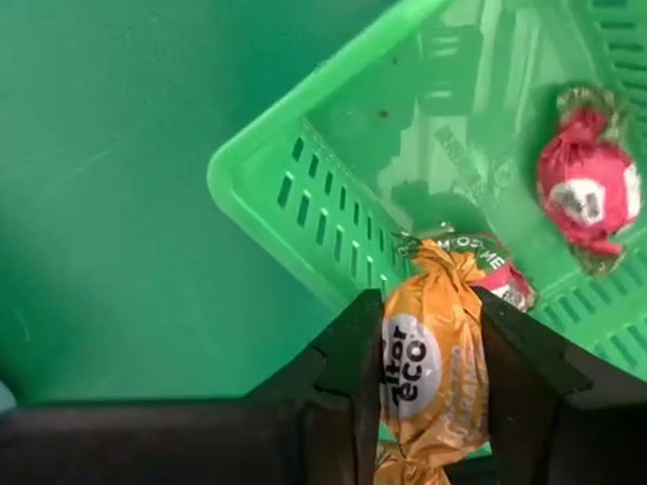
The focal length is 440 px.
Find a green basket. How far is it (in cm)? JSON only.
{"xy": [351, 243], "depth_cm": 12.7}
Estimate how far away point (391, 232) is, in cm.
15.6
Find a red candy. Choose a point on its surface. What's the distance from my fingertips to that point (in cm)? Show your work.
Where the fingertips would meet: at (416, 318), depth ≈ 10.9 cm
Red candy: at (582, 189), depth ≈ 14.2 cm
Forward = object depth − fingertip depth = 14.2 − 10.9 = 3.3 cm
Right of the fingertips ≈ 5.7 cm
Down from the fingertips ≈ -3.6 cm
Total distance = √(forward² + right² + down²) = √(3.3² + 5.7² + (-3.6)²) = 7.5 cm
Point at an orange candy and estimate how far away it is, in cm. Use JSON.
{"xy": [422, 364], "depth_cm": 8.4}
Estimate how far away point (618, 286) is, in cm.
16.6
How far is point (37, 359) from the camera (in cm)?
15.7
